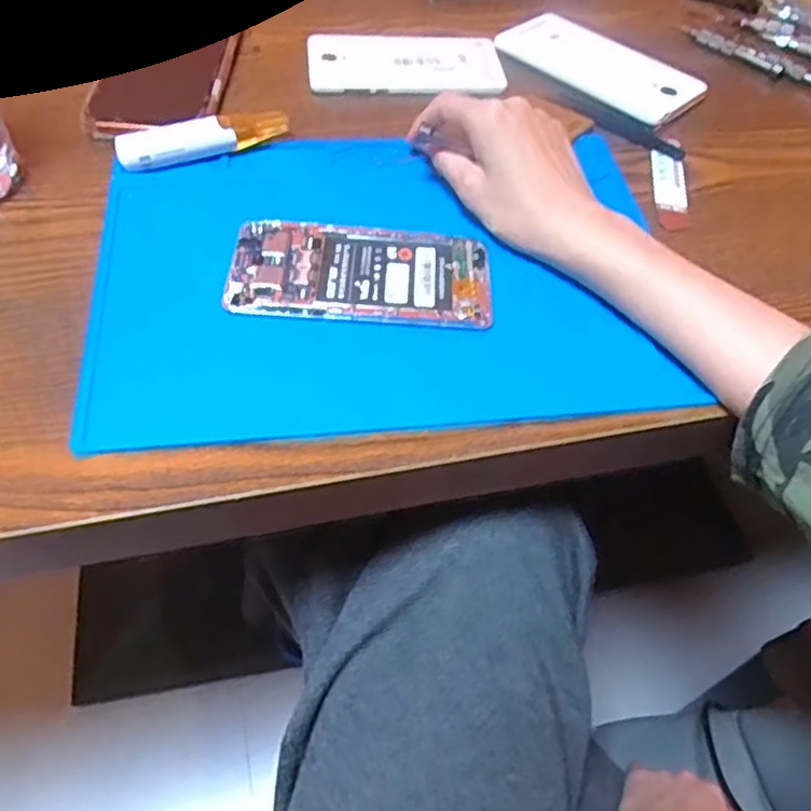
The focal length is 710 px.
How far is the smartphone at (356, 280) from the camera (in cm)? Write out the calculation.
Opposite edges: (230, 265), (490, 282)
True span across the view ~ 14.4 cm
Apparent span = sqrt((490 - 230)**2 + (282 - 265)**2) = 261 px
Distance from the camera = focal length * true span / apparent span = 710 * 14.4 / 261 = 39.2 cm
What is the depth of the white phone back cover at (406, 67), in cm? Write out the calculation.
Opposite edges: (307, 63), (502, 66)
True span across the view ~ 14.6 cm
Apparent span = sqrt((502 - 307)**2 + (66 - 63)**2) = 195 px
Distance from the camera = focal length * true span / apparent span = 710 * 14.6 / 195 = 53.2 cm
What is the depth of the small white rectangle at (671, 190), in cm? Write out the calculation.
Opposite edges: (667, 140), (676, 230)
True span across the view ~ 6.0 cm
Apparent span = sqrt((676 - 667)**2 + (230 - 140)**2) = 90 px
Distance from the camera = focal length * true span / apparent span = 710 * 6.0 / 90 = 47.3 cm
